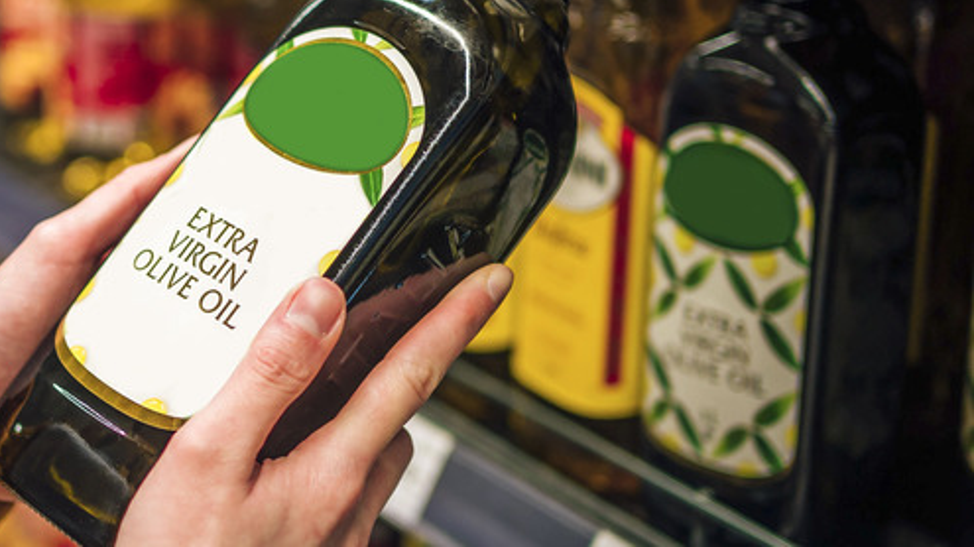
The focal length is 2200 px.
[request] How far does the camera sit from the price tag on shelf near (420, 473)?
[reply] 0.935 metres.
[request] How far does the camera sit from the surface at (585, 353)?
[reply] 0.943 metres.
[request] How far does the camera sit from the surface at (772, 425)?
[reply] 0.854 metres.
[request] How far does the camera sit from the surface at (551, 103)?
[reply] 0.771 metres.
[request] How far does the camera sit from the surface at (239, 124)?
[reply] 0.758 metres.
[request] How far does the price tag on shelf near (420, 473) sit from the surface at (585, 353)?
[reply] roughly 0.088 metres
